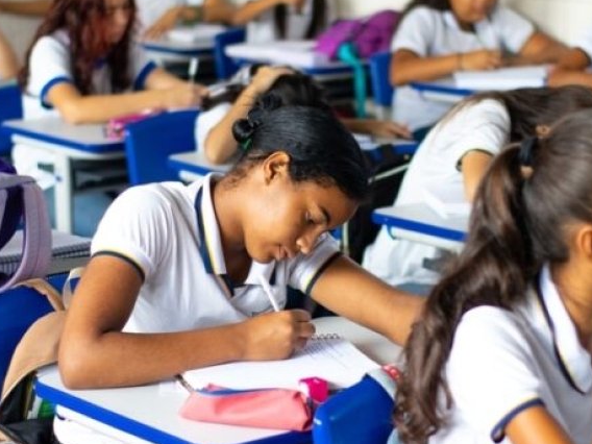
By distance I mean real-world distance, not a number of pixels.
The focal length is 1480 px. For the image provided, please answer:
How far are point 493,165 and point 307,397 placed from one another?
44 cm

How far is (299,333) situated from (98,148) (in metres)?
2.11

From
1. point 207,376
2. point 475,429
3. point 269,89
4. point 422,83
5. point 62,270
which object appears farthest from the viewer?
point 422,83

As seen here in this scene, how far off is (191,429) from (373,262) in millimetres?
1652

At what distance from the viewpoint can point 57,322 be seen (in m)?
2.22

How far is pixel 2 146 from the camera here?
461 cm

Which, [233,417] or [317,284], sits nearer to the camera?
[233,417]

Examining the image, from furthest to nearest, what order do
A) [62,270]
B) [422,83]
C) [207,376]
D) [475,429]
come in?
[422,83]
[62,270]
[207,376]
[475,429]

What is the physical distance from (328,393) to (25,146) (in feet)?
8.63

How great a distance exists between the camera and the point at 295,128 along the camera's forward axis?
2.19 meters

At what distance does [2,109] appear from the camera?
4679 mm

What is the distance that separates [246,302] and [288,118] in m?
0.31

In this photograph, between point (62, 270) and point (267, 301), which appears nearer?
point (267, 301)

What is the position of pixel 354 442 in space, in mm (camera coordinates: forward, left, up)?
(1750, -70, -261)

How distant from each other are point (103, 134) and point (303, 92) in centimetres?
109

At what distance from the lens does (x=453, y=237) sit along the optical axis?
314 cm

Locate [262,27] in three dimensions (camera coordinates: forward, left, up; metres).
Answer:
(6.72, 0.15, 0.88)

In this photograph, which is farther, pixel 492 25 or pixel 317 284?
pixel 492 25

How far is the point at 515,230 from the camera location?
5.59 ft

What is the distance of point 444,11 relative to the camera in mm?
5580

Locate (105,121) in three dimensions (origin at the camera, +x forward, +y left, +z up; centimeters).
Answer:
(443, 57, 30)

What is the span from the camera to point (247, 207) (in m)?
2.22

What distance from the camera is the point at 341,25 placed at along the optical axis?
613 cm
